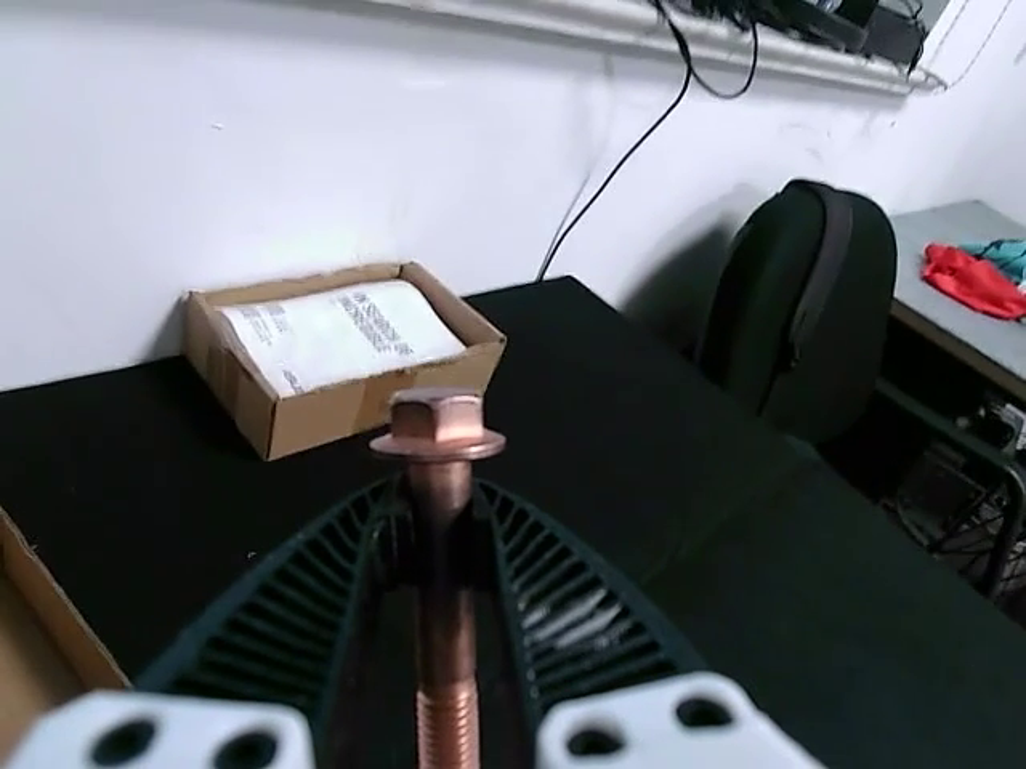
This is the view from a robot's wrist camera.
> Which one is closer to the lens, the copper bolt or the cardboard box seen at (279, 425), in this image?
The copper bolt is the nearer one.
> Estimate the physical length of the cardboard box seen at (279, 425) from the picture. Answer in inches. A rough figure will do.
Maybe 8 in.
